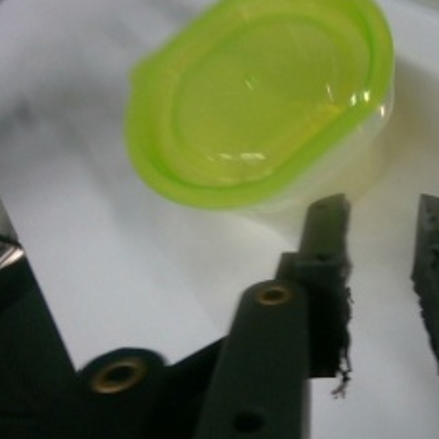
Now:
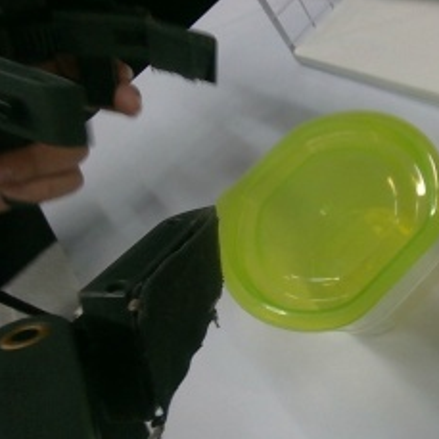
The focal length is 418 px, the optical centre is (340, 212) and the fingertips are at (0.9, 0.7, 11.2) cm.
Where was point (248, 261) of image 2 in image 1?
[159, 136]
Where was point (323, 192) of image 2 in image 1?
[251, 64]
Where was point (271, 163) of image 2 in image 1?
[197, 29]
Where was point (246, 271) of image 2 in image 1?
[155, 145]
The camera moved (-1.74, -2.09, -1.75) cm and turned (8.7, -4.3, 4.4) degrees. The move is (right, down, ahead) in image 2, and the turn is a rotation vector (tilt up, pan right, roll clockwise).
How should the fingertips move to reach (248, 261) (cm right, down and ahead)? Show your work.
Match in image 1: (159, 136)
Lens distortion: small
With the camera's turn undone = (159, 136) rotated by (-8.7, 4.3, -4.4) degrees = (195, 214)
Parallax in x = 195 - 248 = -53 px
Pixels from centre = 195 - 340 = -145 px
Depth = (focal length * move right - pixels from centre * move ahead) / parallax = (418 * (-1.74) - (-145) * (-1.75)) / (-53) = (-727.32 - 253.75) / (-53) = -981.07 / (-53) = 18.5 cm
Right of the camera = (x - centre x) * depth / focal length = (248 - 340) * 18.5 / 418 = -4.1 cm
Down from the camera = (y - centre y) * depth / focal length = (261 - 212) * 18.5 / 418 = 2.2 cm
From the fingertips = (right, down, depth) - fingertips = (-4.1, 2.2, 18.5) - (0.9, 0.7, 11.2) = (-5.0, 1.5, 7.3) cm
Is that point where the fingertips would close? no
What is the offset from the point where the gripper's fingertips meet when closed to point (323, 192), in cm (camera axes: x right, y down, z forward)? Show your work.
Match in image 1: (251, 64)
Lens distortion: small
With the camera's turn undone = (251, 64) rotated by (-8.7, 4.3, -4.4) degrees = (278, 139)
Parallax in y = 139 - 192 = -53 px
Pixels from centre = 139 - 212 = -73 px
Depth = (focal length * move down - pixels from centre * move ahead) / parallax = (418 * (-2.09) - (-73) * (-1.75)) / (-53) = (-873.62 - 127.75) / (-53) = -1001.37 / (-53) = 18.9 cm
Right of the camera = (x - centre x) * depth / focal length = (323 - 340) * 18.9 / 418 = -0.8 cm
Down from the camera = (y - centre y) * depth / focal length = (192 - 212) * 18.9 / 418 = -0.9 cm
From the fingertips = (right, down, depth) - fingertips = (-0.8, -0.9, 18.9) - (0.9, 0.7, 11.2) = (-1.7, -1.6, 7.7) cm
Is that point where the fingertips would close? no
